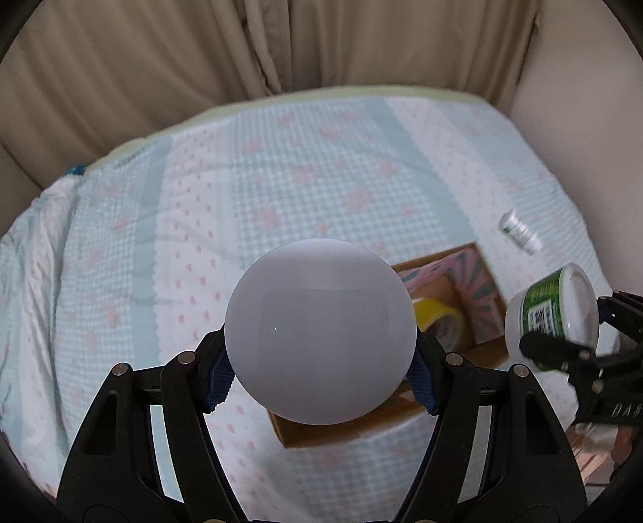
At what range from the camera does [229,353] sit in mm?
67

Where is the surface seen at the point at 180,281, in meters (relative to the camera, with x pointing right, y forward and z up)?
(-0.234, 0.359, -0.053)

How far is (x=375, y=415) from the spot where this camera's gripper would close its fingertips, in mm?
181

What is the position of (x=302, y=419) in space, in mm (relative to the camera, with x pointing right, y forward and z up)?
(-6, 65, -54)

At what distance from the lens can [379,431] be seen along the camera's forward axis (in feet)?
0.655

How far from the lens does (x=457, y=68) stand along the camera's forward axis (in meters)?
0.610

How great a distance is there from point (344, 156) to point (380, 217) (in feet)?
0.513

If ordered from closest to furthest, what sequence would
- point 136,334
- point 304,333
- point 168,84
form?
point 304,333 < point 136,334 < point 168,84

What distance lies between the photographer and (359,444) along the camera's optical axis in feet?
0.838

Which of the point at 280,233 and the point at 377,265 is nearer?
the point at 377,265

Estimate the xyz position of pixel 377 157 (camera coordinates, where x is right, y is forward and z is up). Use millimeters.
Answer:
(111, 479, 187)

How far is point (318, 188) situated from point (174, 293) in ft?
1.019

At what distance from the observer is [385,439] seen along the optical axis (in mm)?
257

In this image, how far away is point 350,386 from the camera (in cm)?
6.8

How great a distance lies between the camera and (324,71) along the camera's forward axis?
63.5 cm

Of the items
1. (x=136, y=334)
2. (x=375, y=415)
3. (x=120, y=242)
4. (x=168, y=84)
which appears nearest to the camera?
(x=375, y=415)

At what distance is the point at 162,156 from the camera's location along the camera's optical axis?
0.493 m

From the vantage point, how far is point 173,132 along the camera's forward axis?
21.00 inches

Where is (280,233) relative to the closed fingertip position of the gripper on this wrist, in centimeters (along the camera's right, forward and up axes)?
(-6.9, 27.1, 6.1)

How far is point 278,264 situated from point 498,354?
0.318 metres

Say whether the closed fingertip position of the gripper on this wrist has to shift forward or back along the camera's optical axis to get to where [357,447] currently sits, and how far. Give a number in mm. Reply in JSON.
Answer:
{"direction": "forward", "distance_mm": 122}

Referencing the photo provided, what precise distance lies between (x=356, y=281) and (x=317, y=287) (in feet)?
0.040

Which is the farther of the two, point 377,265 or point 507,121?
point 507,121

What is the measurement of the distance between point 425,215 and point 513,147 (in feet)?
1.536

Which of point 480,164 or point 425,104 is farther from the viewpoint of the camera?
point 425,104

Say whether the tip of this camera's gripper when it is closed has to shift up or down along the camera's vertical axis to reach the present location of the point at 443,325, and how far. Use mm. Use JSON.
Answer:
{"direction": "down", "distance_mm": 69}

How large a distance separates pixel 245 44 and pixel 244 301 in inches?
27.06
